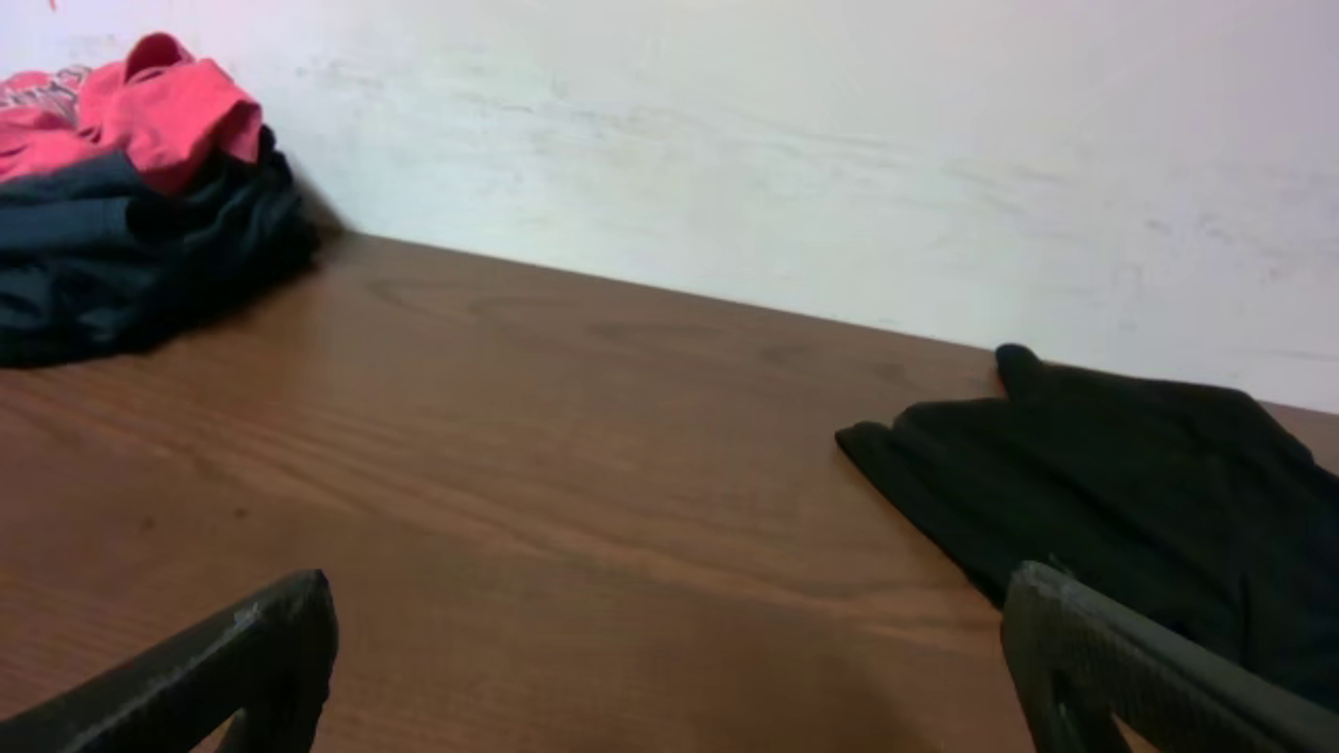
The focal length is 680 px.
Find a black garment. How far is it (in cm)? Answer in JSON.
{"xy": [132, 262], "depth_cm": 40.9}
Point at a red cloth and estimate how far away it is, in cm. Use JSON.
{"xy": [155, 105], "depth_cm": 45.7}
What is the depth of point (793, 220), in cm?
58.8
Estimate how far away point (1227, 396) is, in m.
0.545
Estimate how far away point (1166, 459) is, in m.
0.451
